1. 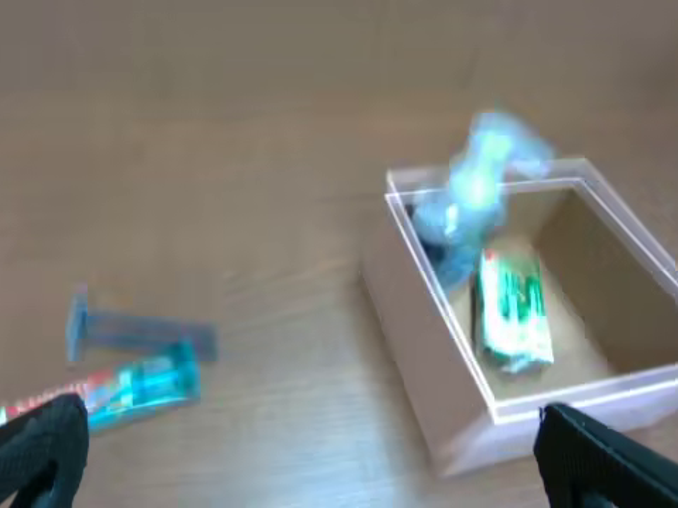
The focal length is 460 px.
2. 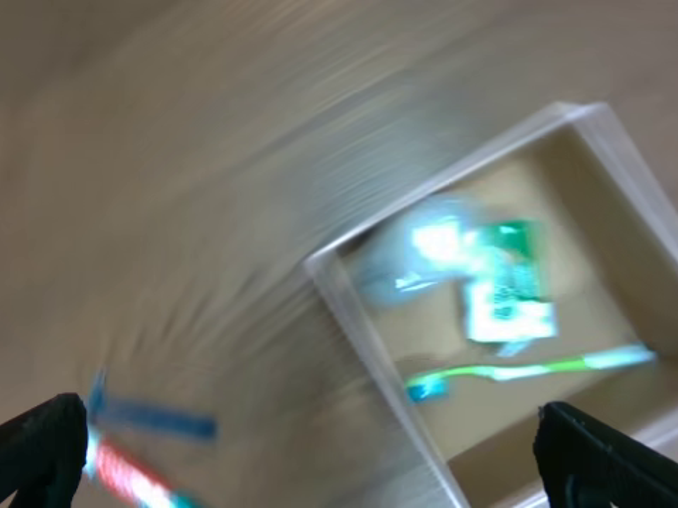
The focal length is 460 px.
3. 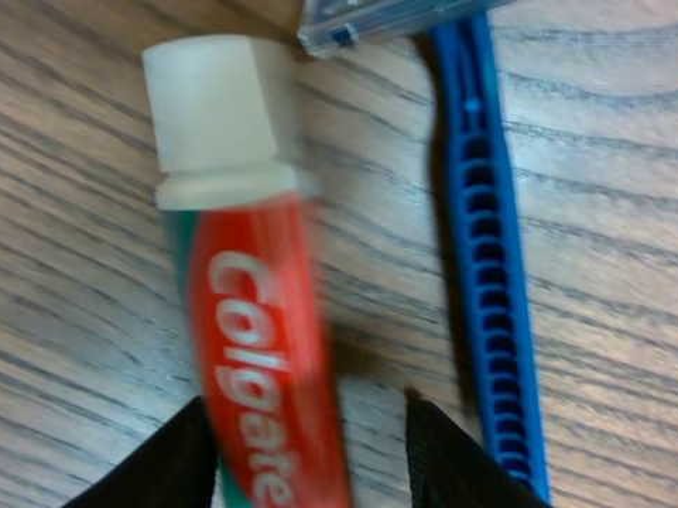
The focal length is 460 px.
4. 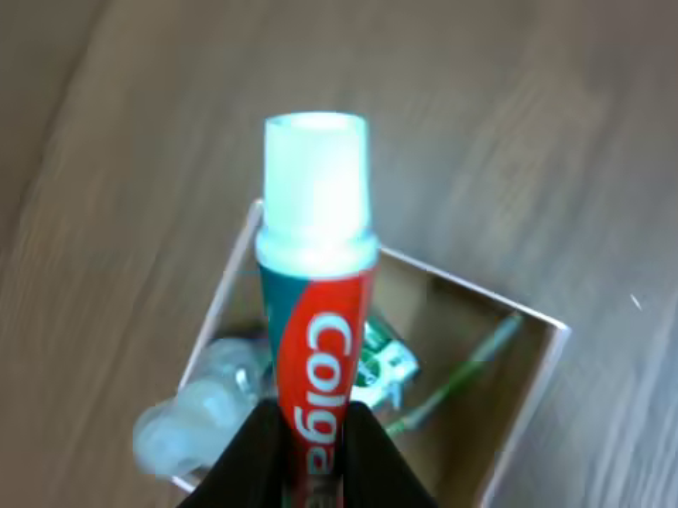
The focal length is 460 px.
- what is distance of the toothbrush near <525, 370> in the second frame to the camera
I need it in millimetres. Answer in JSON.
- {"value_mm": 371}
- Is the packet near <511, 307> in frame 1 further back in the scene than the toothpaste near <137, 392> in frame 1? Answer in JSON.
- {"value": true}
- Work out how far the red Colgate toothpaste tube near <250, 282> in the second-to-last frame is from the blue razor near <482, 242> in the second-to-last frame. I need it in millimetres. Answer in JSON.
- {"value_mm": 46}
